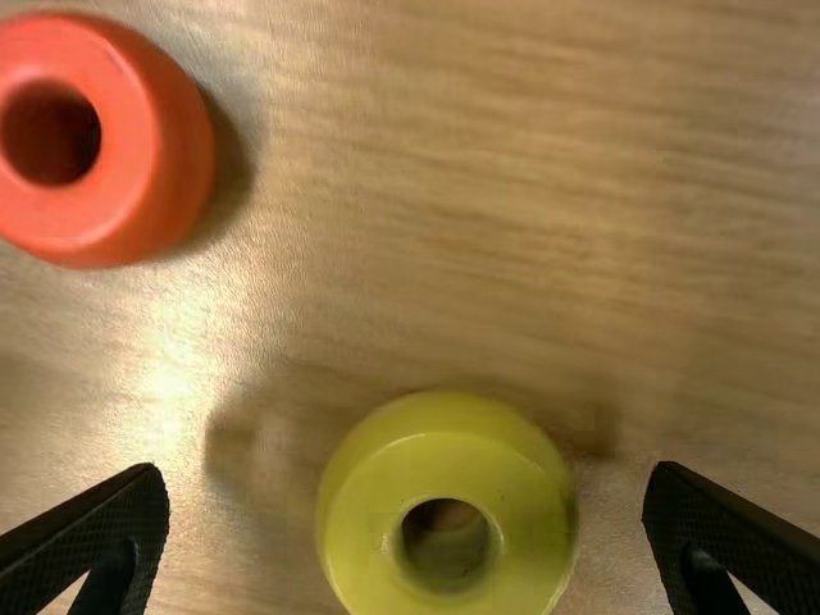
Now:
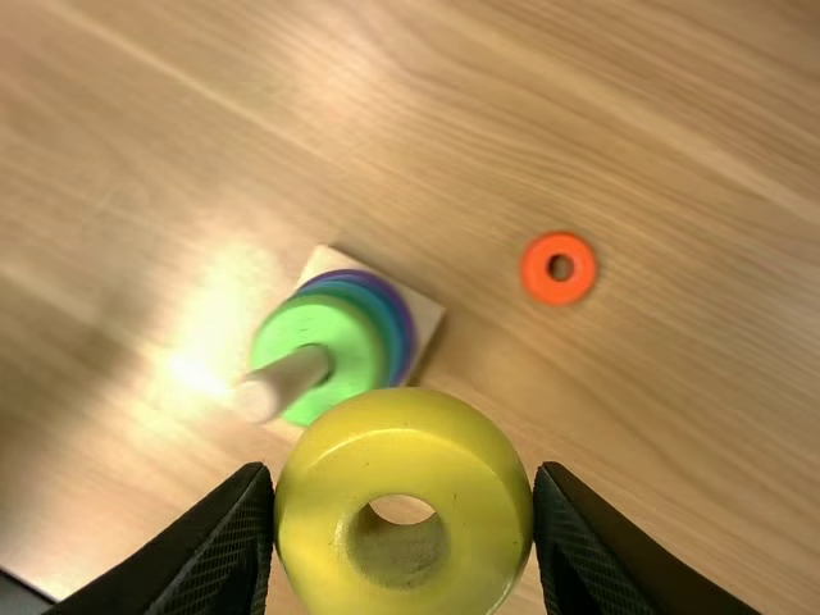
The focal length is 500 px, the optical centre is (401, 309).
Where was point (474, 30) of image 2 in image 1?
out of view
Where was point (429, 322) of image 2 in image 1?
out of view
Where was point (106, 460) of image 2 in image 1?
out of view
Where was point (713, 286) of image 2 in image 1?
[605, 56]
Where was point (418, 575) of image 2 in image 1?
moved
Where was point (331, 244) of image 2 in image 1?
out of view
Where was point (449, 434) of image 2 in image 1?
moved
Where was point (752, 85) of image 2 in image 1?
out of view
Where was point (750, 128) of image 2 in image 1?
out of view
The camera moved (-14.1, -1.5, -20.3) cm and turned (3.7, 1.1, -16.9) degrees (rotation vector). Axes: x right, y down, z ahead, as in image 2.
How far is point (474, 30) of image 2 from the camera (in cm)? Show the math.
Match in image 1: out of view, so can't triangulate
Depth by eye ≈ 30.1 cm
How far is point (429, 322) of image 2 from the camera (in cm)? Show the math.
Match in image 1: out of view, so can't triangulate
Depth by eye ≈ 29.0 cm
